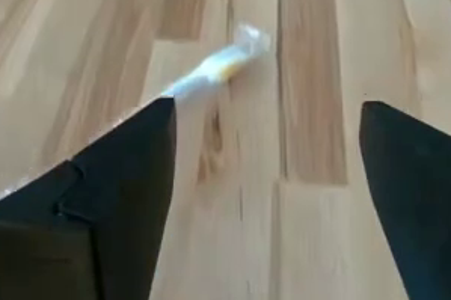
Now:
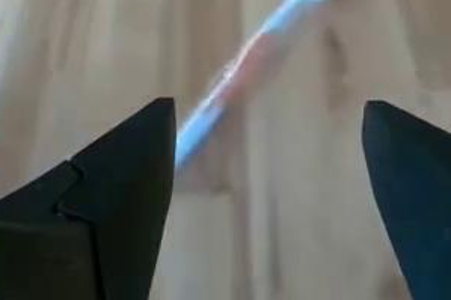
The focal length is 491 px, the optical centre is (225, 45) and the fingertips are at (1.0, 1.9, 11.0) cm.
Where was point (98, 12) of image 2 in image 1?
[16, 48]
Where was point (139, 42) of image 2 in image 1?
[47, 84]
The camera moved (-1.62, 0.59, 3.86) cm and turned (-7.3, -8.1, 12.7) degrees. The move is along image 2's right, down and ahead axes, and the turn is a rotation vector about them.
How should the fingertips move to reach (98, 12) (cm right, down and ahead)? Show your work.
Same point in image 1: (16, 48)
Lens distortion: small
Without the rotation = (16, 48) rotated by (7.3, 8.1, -12.7) degrees = (92, 23)
Parallax in y = 23 - 12 = 11 px
Pixels from centre = 23 - 45 = -22 px
Depth = (focal length * move down - pixels from centre * move ahead) / parallax = (491 * 0.59 - (-22) * 3.86) / 11 = (289.69 - (-84.92)) / 11 = 374.61 / 11 = 34.1 cm
Right of the camera = (x - centre x) * depth / focal length = (98 - 225) * 34.1 / 491 = -8.8 cm
Down from the camera = (y - centre y) * depth / focal length = (12 - 45) * 34.1 / 491 = -2.3 cm
From the fingertips = (right, down, depth) - fingertips = (-8.8, -2.3, 34.1) - (1.0, 1.9, 11.0) = (-9.8, -4.2, 23.1) cm
Between the fingers? no
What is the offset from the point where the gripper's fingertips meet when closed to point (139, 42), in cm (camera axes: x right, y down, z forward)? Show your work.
Same point in image 1: (47, 84)
Lens distortion: small, but there's too little parallax to triangulate reliably
Depth ~ 31.1 cm
Right of the camera = (x - centre x) * depth / focal length = (139 - 225) * 31.1 / 491 = -5.4 cm
Down from the camera = (y - centre y) * depth / focal length = (42 - 45) * 31.1 / 491 = -0.2 cm
From the fingertips = (right, down, depth) - fingertips = (-5.4, -0.2, 31.1) - (1.0, 1.9, 11.0) = (-6.4, -2.1, 20.1) cm
Between the fingers? no
